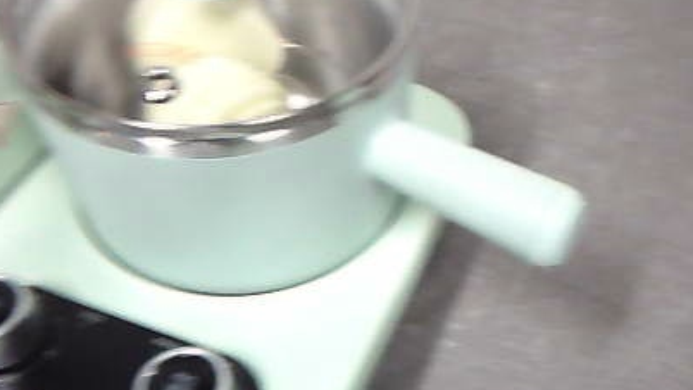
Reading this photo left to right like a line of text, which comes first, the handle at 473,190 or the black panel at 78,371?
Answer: the black panel
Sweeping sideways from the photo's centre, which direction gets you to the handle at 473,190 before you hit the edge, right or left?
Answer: right
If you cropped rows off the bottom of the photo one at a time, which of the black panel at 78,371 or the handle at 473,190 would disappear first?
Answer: the black panel
